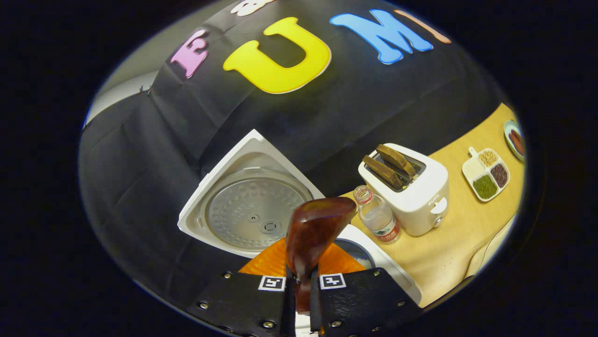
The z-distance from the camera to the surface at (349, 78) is 0.351 m.
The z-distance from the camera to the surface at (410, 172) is 0.205 m.
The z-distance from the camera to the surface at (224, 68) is 0.346 m.
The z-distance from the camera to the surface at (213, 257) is 0.655 m.
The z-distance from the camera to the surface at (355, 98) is 0.385 m.
